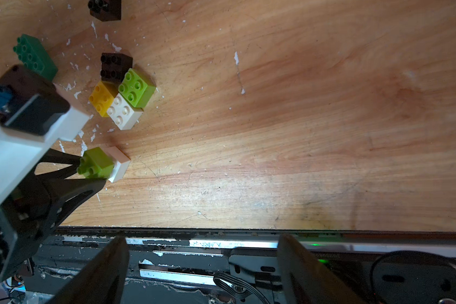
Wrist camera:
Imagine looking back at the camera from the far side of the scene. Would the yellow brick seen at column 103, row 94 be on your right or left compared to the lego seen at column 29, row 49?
Left.
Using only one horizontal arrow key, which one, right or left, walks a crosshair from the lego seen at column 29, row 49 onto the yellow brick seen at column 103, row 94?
Right.
